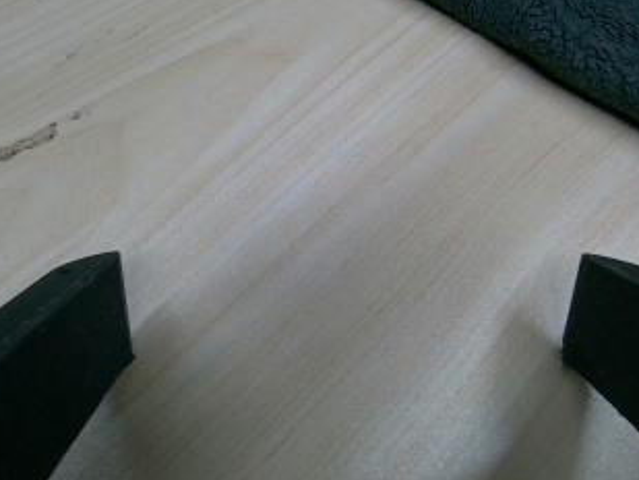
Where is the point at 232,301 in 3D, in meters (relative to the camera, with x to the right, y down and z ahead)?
(-0.020, 0.014, 0.101)

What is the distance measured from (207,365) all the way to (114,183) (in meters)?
0.05

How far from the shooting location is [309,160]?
0.12 meters

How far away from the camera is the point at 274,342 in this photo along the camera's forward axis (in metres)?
0.10

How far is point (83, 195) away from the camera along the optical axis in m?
0.11

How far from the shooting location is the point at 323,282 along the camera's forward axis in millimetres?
104

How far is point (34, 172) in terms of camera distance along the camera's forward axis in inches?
4.51

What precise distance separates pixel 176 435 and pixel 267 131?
7.8cm

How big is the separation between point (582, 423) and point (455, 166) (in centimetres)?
6.5

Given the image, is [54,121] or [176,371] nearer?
[176,371]

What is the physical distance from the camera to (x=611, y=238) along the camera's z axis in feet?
0.36

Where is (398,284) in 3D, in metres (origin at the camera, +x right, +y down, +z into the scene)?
(0.018, 0.010, 0.104)

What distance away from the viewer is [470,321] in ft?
0.33

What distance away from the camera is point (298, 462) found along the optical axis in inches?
3.43

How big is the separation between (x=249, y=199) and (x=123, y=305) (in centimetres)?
4.3

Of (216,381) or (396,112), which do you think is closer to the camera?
(216,381)

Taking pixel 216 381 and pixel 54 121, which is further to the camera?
pixel 54 121

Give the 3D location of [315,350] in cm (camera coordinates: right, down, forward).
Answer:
(-0.1, 2.4, 9.7)

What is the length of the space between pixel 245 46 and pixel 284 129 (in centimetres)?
3.5

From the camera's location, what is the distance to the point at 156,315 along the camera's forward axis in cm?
9.9

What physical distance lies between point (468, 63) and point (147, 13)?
0.10 metres
